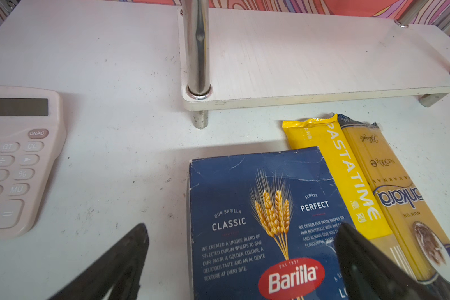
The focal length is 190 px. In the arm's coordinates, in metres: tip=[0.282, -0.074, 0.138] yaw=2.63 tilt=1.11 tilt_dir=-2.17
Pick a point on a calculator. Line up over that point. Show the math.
Calculator: pixel (17, 126)
Going straight down, the gripper lands at: (226, 250)
Error right in the picture ≈ -0.230 m
Error up in the picture ≈ 0.112 m
Picture right, in the arm's axes = (cos(yaw), sin(yaw)) = (cos(2.63), sin(2.63)) = (-0.872, 0.490)
Picture up, in the arm's axes = (-sin(yaw), cos(yaw)) = (-0.490, -0.872)
Move = error right × picture right + error up × picture up = -0.230 × (-0.872, 0.490) + 0.112 × (-0.490, -0.872) = (0.146, -0.210) m
New position = tip + move = (0.282, -0.074) + (0.146, -0.210) = (0.428, -0.284) m
Distance to move = √(0.146² + (-0.210)²) = 0.256 m
Lined up already (within 0.02 m)? 0.256 ≥ 0.02, so no
